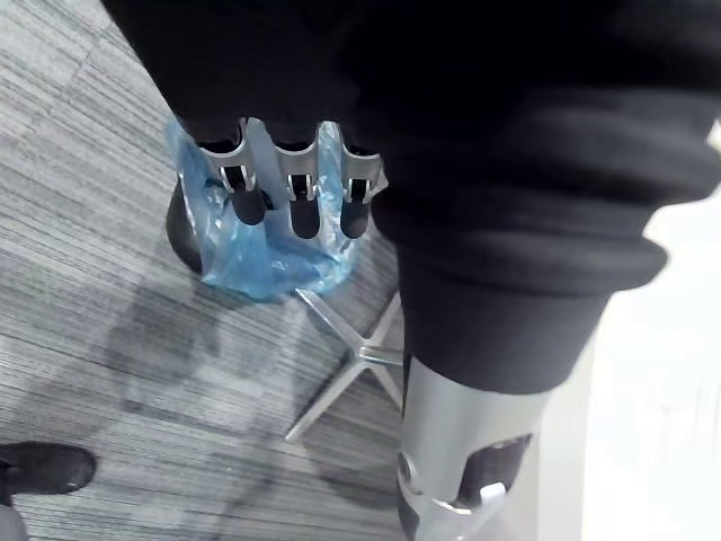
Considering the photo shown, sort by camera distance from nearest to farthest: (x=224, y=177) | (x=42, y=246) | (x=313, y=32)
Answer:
(x=313, y=32) → (x=224, y=177) → (x=42, y=246)

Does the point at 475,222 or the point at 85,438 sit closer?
the point at 475,222

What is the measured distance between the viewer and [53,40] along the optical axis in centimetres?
47.5

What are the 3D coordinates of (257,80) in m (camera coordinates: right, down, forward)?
(-0.023, -0.040, 0.068)

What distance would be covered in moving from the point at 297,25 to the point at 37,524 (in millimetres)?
719

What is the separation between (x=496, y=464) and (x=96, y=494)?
0.669 m

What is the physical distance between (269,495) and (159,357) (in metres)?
0.343

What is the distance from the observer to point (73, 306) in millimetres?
493

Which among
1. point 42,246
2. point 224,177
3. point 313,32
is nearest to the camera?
point 313,32

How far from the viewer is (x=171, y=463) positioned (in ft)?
1.859

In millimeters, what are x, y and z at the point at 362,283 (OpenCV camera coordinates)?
(-22, 4, 807)

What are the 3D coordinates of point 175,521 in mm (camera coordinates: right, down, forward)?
(-326, 397, 568)

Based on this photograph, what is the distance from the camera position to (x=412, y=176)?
0.064 meters

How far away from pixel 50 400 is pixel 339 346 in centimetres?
47.7

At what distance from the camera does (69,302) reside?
490 mm

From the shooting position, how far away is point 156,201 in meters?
0.553

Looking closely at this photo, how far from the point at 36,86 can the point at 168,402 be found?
49.8cm

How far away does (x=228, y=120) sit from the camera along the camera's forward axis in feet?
0.276

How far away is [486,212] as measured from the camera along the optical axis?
61mm

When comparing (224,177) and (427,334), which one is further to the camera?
(224,177)

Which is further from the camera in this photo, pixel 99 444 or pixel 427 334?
pixel 99 444

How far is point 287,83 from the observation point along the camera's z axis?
0.221 feet

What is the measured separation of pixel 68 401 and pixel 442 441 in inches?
24.50
